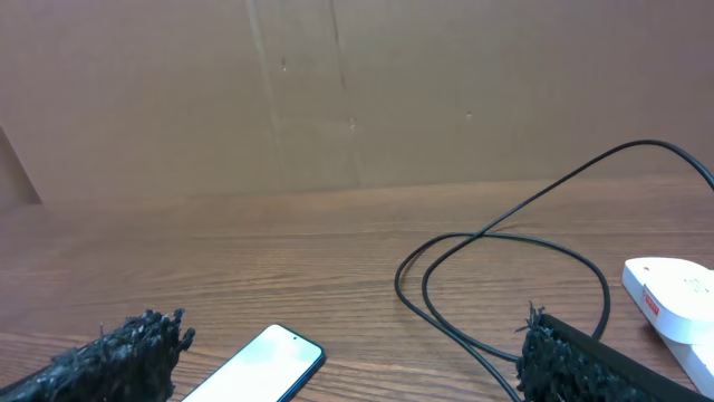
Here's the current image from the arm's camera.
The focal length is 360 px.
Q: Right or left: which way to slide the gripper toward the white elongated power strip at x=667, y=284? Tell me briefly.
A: right
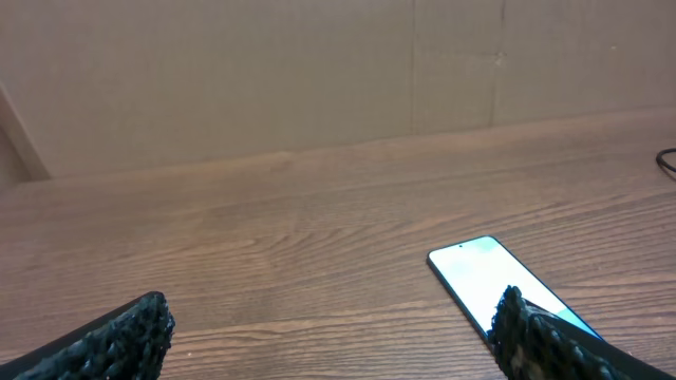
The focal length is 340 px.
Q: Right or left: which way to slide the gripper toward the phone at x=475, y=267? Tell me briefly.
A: right
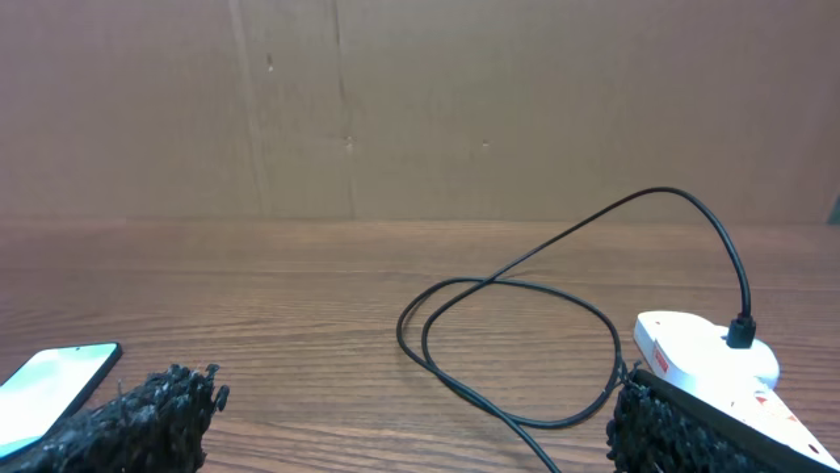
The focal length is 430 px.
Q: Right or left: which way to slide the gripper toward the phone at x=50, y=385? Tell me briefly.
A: left
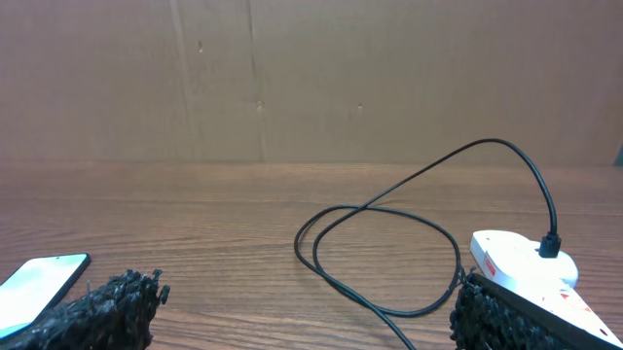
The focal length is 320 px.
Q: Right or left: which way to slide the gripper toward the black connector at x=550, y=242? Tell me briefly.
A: right
